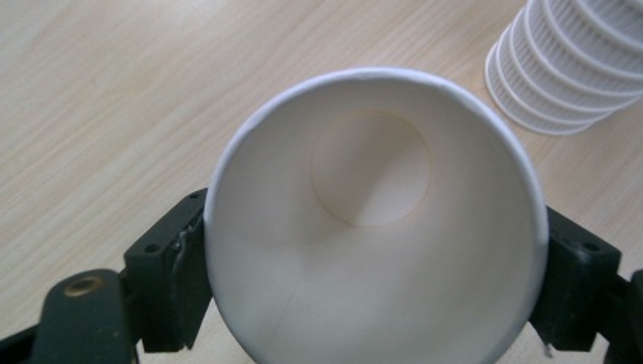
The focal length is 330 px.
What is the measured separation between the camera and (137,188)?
0.199 m

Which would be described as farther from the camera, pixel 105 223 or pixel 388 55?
pixel 388 55

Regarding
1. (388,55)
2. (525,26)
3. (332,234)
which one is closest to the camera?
(332,234)

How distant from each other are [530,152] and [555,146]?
0.017m

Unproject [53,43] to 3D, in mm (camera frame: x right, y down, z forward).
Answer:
(-186, -96, 226)

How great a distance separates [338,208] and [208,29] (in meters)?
0.181

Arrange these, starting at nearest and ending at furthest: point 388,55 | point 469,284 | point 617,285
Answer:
point 617,285, point 469,284, point 388,55

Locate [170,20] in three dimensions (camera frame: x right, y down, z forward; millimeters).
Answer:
(-107, -114, 231)

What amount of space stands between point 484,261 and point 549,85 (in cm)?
14.4

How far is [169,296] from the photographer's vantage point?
0.205ft

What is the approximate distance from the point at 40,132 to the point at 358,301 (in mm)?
233

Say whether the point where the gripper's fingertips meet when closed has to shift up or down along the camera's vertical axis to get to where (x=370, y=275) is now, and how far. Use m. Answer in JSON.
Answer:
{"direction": "down", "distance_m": 0.019}

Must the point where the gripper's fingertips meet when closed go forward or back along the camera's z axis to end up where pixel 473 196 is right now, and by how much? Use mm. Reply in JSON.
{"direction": "back", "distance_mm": 32}

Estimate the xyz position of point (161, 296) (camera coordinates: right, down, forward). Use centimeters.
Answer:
(-3.1, 2.2, 6.3)

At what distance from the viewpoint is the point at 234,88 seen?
217 millimetres

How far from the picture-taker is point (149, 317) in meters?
0.064

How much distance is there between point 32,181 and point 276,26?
184mm

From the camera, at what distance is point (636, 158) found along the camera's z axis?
0.660 ft

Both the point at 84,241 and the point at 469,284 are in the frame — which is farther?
the point at 84,241

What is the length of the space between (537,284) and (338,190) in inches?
2.63

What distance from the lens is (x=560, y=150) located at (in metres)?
0.203

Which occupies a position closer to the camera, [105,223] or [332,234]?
[332,234]

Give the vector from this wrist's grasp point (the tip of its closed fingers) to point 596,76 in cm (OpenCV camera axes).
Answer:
(11.9, -5.7, 3.9)

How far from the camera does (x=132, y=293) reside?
0.206 feet

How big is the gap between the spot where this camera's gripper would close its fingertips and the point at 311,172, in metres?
0.017

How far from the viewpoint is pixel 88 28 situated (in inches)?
9.04

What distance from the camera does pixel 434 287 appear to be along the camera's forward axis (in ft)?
0.274
